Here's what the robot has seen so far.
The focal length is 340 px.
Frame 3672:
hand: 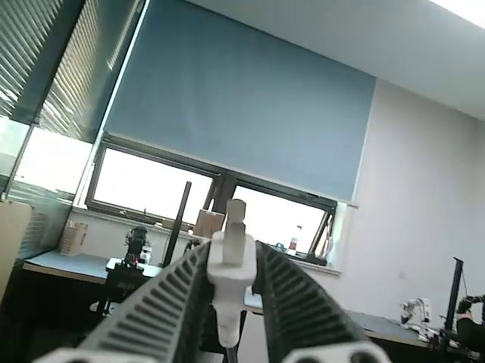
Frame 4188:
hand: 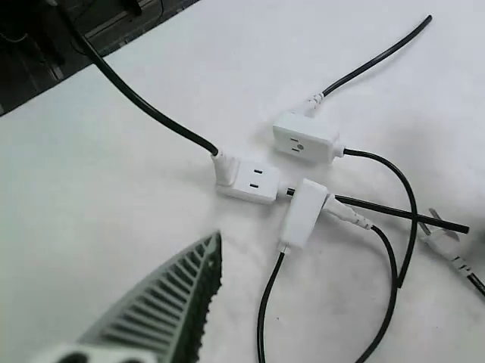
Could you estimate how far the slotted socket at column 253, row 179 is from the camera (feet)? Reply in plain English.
The distance from the camera to the slotted socket at column 253, row 179 comes out to 0.8 feet.
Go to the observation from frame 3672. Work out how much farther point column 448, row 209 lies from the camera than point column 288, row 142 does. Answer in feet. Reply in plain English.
The depth offset of point column 448, row 209 relative to point column 288, row 142 is 1.0 feet.
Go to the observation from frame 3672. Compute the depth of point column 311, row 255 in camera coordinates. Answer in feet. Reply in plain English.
The estimated depth of point column 311, row 255 from the camera is 6.8 feet.
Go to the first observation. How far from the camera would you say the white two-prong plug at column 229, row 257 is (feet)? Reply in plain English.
The range from the camera to the white two-prong plug at column 229, row 257 is 0.4 feet.
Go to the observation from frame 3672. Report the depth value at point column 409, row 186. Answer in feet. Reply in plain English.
Along the camera's viewing axis, point column 409, row 186 is 7.1 feet out.
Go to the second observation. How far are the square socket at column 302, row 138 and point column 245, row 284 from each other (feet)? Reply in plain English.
The distance separating the square socket at column 302, row 138 and point column 245, row 284 is roughly 0.4 feet.
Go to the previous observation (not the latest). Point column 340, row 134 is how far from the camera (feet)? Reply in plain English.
The distance from the camera to point column 340, row 134 comes out to 6.6 feet.
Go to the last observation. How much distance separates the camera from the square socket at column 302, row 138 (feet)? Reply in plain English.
The camera is separated from the square socket at column 302, row 138 by 0.8 feet.
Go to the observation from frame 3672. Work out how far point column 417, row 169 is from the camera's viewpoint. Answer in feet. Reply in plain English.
Along the camera's viewing axis, point column 417, row 169 is 7.2 feet out.
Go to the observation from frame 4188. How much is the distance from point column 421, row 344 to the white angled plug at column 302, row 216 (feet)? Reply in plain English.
The actual distance between point column 421, row 344 and the white angled plug at column 302, row 216 is close to 0.4 feet.
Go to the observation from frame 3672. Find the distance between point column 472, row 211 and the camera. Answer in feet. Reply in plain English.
Along the camera's viewing axis, point column 472, row 211 is 7.4 feet out.
